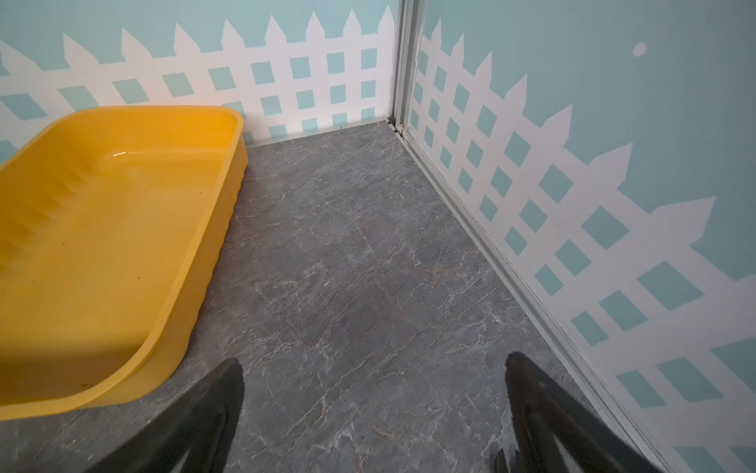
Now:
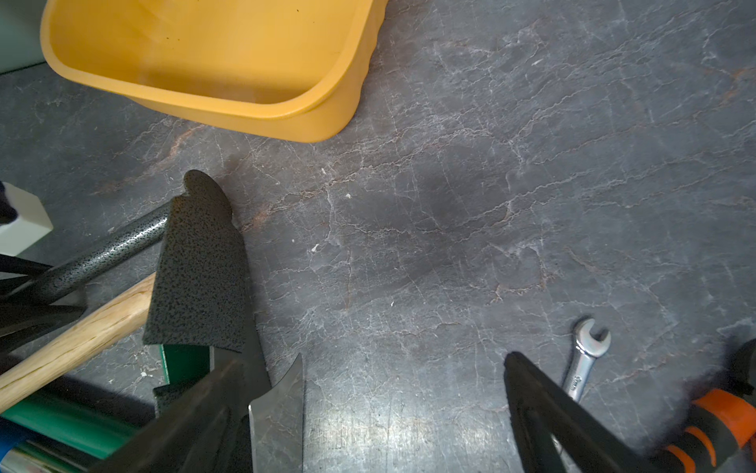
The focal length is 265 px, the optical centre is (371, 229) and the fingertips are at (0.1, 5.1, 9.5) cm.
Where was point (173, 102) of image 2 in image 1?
out of view
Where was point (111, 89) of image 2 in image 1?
out of view
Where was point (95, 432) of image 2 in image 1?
out of view
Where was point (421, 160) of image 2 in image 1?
[248, 381]
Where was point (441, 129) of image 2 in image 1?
[264, 349]
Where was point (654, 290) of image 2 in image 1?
[435, 437]
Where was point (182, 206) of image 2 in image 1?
out of view
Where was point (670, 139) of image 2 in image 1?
[413, 316]
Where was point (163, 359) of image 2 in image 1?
out of view
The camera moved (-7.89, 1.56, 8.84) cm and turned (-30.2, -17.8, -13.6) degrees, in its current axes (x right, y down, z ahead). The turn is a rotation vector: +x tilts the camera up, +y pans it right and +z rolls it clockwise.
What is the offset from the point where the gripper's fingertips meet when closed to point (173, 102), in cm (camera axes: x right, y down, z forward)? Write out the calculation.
In image 1: out of view, so can't triangulate
Depth by eye ≈ 16.5 cm
Right of the camera ≈ -12.4 cm
Down from the camera ≈ -7.4 cm
Offset = (right, down, depth) - fingertips = (-12.4, -7.4, 16.5) - (0.1, 5.1, 9.5) = (-12.5, -12.5, 7.0) cm
Between the fingers? no
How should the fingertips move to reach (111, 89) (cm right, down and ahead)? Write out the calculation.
In image 1: out of view, so can't triangulate
Depth by eye ≈ 17.3 cm
Right of the camera ≈ -17.0 cm
Down from the camera ≈ -8.5 cm
Offset = (right, down, depth) - fingertips = (-17.0, -8.5, 17.3) - (0.1, 5.1, 9.5) = (-17.1, -13.6, 7.8) cm
Between the fingers? no
